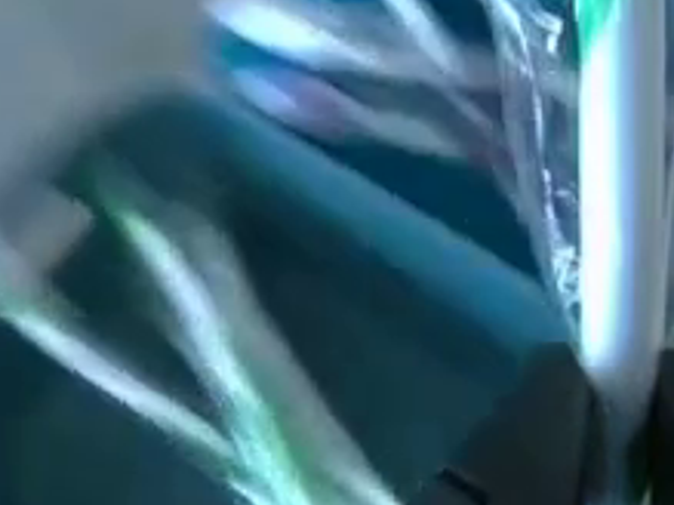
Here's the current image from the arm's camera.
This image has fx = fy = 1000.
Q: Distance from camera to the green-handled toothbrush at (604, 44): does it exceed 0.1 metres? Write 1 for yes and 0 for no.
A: 0
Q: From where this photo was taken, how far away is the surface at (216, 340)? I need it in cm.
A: Around 30.2 centimetres.
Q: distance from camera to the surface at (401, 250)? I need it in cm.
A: About 30.9 centimetres from the camera.
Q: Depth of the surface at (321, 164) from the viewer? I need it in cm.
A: I'd estimate 30.8 centimetres.
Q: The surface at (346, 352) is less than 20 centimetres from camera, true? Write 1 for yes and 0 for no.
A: 0
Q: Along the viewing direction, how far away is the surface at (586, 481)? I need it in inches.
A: About 2.9 inches.
